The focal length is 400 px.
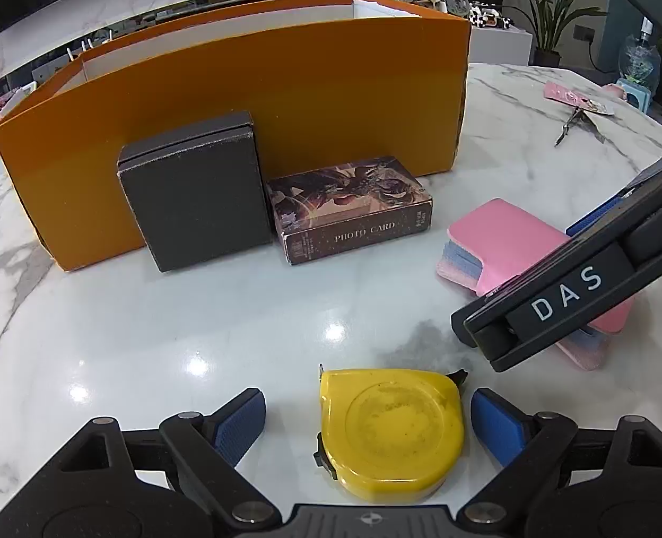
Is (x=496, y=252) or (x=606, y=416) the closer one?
(x=606, y=416)

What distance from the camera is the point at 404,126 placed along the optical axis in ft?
0.79

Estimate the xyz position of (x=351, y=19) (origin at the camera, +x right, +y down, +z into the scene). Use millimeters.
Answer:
(8, -135, 184)

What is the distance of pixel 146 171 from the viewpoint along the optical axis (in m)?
0.17

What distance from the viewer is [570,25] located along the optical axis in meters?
1.54

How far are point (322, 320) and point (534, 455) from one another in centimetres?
12.7

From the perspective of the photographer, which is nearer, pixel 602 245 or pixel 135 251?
pixel 602 245

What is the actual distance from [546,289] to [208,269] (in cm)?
17.6

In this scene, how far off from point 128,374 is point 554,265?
185 millimetres

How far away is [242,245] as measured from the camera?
221 millimetres

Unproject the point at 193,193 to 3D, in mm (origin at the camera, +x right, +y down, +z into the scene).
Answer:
(-70, -39, 191)

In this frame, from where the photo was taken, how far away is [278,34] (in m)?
0.18

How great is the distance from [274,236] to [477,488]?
0.564 ft

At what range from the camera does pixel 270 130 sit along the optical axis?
0.22 m

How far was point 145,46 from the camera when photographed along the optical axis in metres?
0.31

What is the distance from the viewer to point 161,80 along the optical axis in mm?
176

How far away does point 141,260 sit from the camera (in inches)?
9.08

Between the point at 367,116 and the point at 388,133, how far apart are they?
0.02 meters

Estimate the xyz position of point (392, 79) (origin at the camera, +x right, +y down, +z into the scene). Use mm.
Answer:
(34, -113, 215)

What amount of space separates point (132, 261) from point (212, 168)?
92 mm

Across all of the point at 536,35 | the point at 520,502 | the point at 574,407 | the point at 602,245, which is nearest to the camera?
the point at 520,502

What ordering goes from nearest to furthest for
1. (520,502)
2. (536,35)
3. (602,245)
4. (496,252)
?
(520,502) < (602,245) < (496,252) < (536,35)
